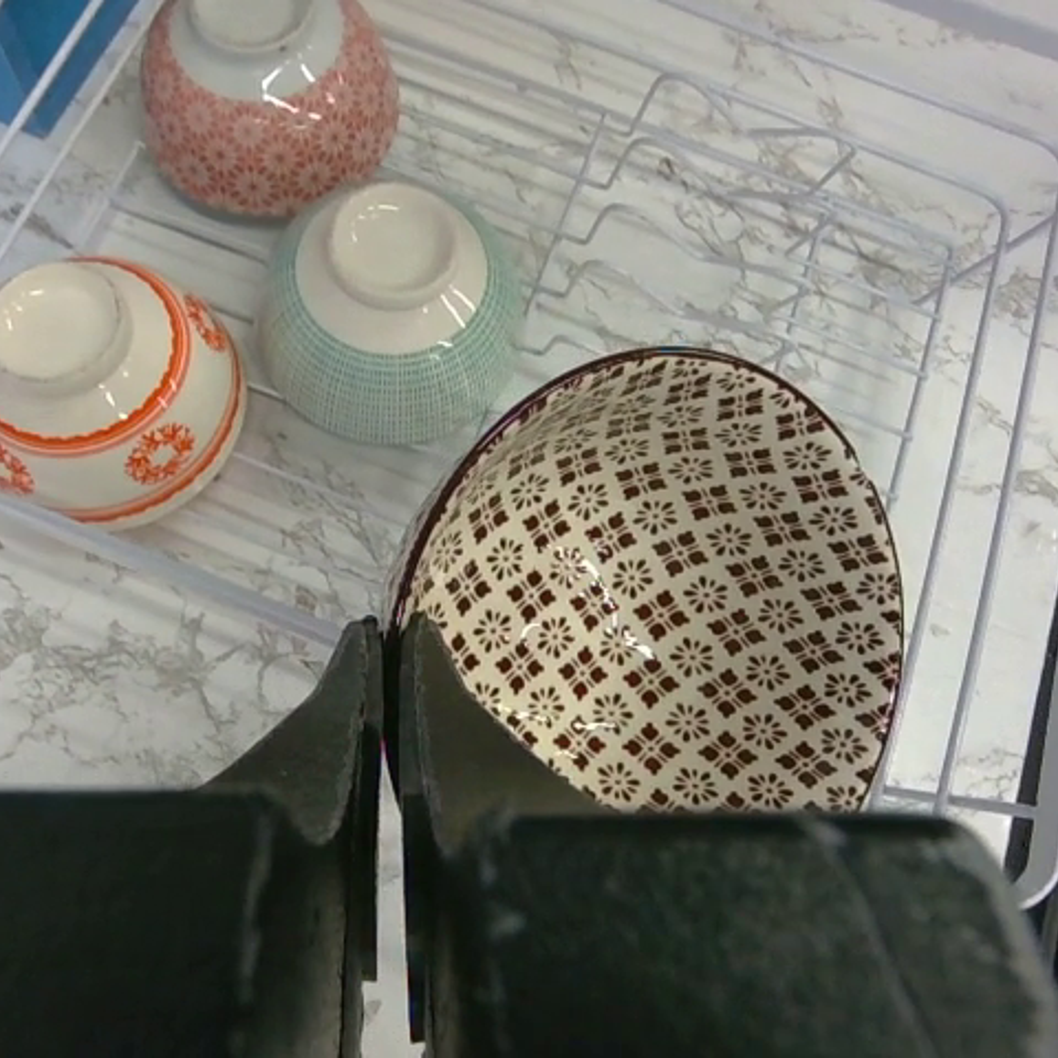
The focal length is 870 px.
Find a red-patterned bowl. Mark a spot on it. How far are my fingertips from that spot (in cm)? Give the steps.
Where the fingertips would meet: at (395, 639), depth: about 14.9 cm
Red-patterned bowl: at (272, 93), depth: about 34.0 cm
Ahead = object depth - fingertip depth = 34.0 - 14.9 = 19.1 cm
Right of the fingertips: about -5.1 cm
Down from the fingertips: about -19.2 cm
Total distance = sqrt(ahead^2 + right^2 + down^2) = sqrt(19.1^2 + (-5.1)^2 + (-19.2)^2) = 27.6 cm
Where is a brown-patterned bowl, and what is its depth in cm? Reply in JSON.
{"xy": [653, 563], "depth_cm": 20.7}
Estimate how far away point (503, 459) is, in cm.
17.0
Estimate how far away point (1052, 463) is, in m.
0.394
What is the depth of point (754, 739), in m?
0.194
